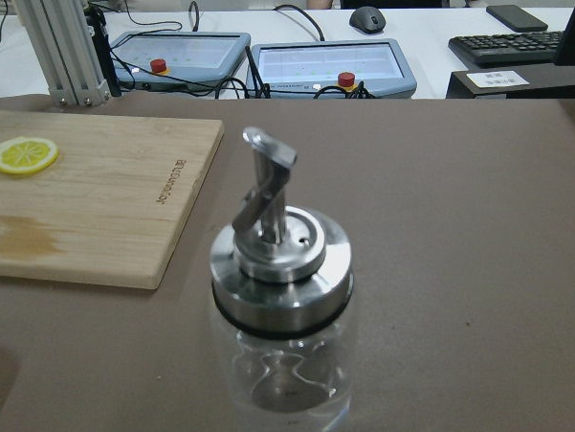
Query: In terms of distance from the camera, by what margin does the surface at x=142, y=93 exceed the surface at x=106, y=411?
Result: 30.9 cm
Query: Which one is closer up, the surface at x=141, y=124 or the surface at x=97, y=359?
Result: the surface at x=97, y=359
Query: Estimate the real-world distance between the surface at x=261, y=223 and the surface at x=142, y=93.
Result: 50.6 cm
